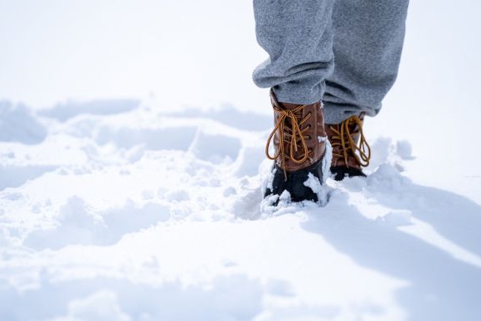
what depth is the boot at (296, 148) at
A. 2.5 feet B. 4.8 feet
B
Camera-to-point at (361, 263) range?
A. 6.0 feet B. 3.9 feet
B
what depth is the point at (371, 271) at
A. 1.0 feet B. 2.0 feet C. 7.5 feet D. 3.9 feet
D
